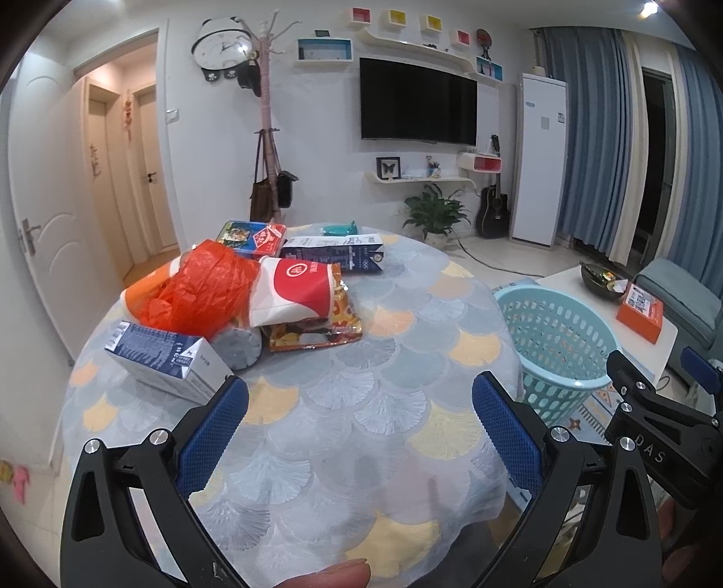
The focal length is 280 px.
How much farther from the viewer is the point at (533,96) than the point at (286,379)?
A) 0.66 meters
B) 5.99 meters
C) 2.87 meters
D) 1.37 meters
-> D
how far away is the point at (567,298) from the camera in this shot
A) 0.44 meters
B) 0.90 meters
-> A
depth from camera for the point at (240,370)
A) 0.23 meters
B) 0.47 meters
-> A
